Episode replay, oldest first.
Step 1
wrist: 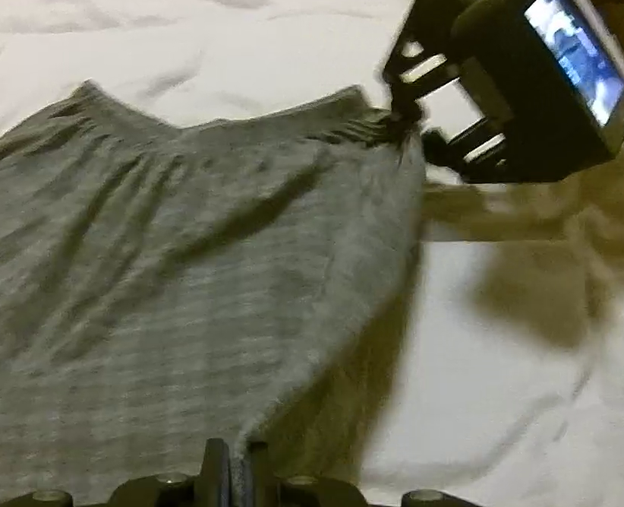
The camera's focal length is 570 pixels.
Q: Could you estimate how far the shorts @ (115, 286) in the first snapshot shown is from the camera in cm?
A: 30.7 centimeters
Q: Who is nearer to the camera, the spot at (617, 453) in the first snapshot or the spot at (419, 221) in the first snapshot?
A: The spot at (617, 453) in the first snapshot
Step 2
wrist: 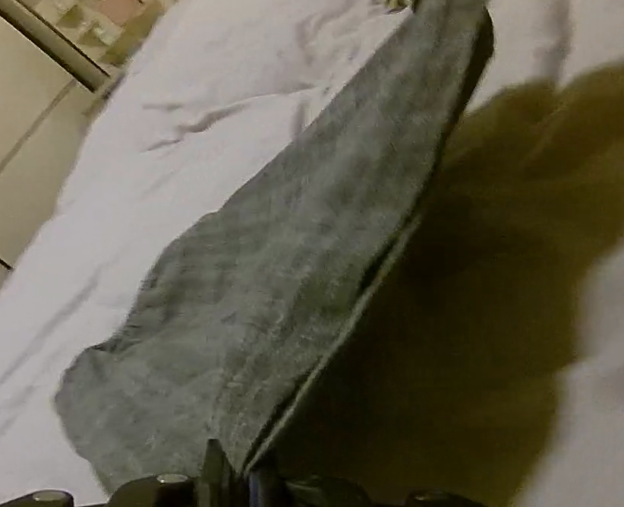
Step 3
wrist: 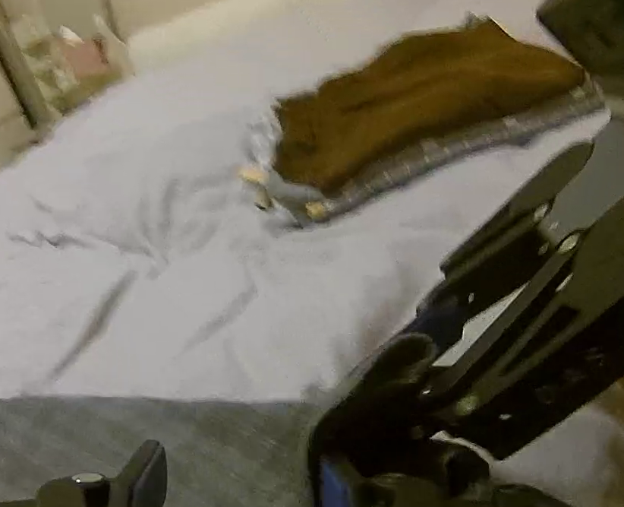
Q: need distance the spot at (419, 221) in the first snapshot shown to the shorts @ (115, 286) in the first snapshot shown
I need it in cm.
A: 18.4 centimeters
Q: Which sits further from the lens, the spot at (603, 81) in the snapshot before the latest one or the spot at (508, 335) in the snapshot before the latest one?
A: The spot at (603, 81) in the snapshot before the latest one
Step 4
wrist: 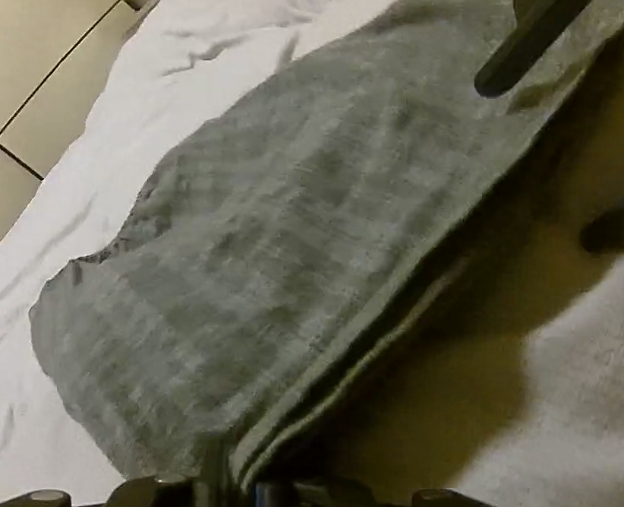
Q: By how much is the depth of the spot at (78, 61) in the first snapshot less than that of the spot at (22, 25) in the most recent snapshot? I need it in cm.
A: 157.2 centimeters
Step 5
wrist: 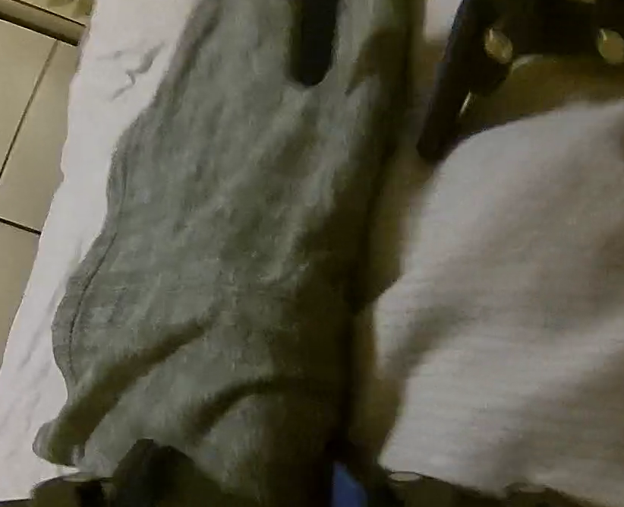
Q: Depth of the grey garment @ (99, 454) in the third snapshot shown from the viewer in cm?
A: 23.2 centimeters
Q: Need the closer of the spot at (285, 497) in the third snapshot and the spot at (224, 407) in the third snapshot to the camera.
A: The spot at (285, 497) in the third snapshot
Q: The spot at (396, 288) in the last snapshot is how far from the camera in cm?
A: 13.1 centimeters
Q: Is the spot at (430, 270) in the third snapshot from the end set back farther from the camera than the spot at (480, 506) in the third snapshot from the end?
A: Yes
